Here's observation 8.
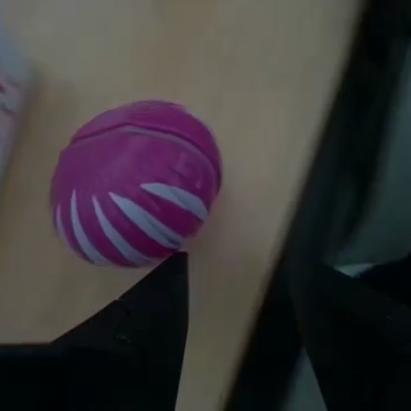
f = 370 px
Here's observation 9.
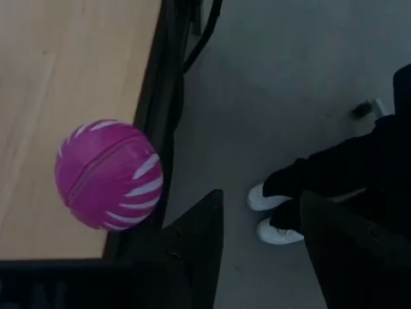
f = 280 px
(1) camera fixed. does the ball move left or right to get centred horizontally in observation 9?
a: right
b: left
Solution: a: right
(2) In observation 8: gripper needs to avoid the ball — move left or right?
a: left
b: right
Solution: b: right
